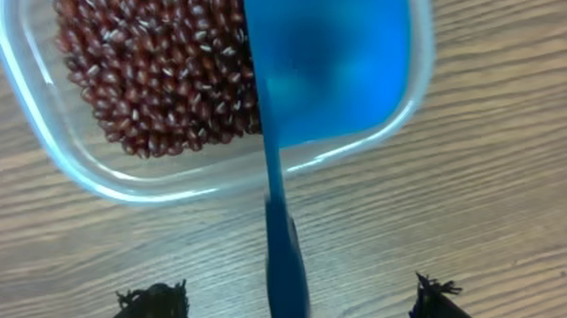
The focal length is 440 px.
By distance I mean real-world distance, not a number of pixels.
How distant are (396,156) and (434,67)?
5.8 cm

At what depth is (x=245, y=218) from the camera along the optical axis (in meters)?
0.276

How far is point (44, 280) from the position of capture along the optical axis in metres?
0.279

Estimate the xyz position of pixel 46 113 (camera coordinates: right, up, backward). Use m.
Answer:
(-0.090, 0.018, -0.172)

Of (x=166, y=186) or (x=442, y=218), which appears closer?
(x=166, y=186)

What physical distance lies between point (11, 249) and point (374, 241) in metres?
0.223

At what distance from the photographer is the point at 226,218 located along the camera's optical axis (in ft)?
0.902

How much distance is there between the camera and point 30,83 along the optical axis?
166 millimetres

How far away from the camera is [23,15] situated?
0.161m

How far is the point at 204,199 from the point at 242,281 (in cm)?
6.5

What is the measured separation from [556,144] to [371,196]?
0.416 feet

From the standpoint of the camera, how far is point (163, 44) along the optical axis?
18.3cm

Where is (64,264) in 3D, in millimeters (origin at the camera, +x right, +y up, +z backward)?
(-133, -64, -276)

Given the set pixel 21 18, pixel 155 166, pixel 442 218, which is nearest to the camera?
pixel 21 18

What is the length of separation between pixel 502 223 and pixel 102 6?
275 mm

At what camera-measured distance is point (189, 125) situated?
0.197 meters

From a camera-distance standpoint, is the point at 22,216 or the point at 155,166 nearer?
the point at 155,166

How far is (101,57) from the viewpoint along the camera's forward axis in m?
0.185

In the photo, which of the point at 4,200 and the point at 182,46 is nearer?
the point at 182,46

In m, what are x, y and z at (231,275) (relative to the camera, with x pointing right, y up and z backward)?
(-0.033, -0.076, -0.291)

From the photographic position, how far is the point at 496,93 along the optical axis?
0.261m

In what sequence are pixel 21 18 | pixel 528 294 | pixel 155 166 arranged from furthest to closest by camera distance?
pixel 528 294 → pixel 155 166 → pixel 21 18

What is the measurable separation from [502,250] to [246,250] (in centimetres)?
18.0
